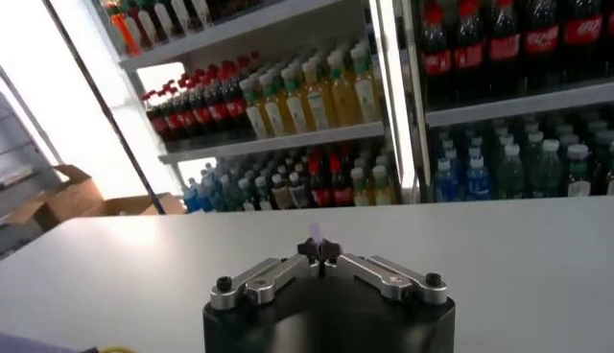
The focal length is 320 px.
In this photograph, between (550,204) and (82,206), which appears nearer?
(550,204)

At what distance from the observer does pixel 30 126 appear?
2489 mm

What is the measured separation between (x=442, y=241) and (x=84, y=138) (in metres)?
2.821

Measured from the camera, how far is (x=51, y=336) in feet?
1.169

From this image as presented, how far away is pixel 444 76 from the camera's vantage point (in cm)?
78.1

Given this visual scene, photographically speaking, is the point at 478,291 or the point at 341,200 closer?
the point at 478,291

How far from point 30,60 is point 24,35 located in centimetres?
17.7

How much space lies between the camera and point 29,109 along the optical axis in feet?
7.996

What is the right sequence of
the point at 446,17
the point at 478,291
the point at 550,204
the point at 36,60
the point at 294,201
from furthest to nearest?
the point at 36,60
the point at 294,201
the point at 446,17
the point at 550,204
the point at 478,291

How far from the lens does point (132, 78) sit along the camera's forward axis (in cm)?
193.0

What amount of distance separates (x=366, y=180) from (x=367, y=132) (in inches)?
6.57

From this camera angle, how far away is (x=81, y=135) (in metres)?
2.400

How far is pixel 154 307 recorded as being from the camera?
1.143 feet

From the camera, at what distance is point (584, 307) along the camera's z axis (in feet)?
0.723

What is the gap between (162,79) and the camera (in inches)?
71.43

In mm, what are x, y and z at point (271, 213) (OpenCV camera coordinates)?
(-54, 47, 451)

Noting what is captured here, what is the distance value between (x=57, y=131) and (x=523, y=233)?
311.7cm

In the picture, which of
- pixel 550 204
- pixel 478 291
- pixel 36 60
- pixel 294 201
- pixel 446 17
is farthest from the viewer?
pixel 36 60

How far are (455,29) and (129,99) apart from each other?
2.021 meters

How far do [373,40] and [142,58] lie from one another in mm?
806

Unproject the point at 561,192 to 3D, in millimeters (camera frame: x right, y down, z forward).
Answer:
(624, 30, 782)

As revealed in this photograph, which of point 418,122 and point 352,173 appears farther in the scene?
point 352,173

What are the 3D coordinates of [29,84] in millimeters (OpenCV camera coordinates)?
(-2048, -695, 2300)
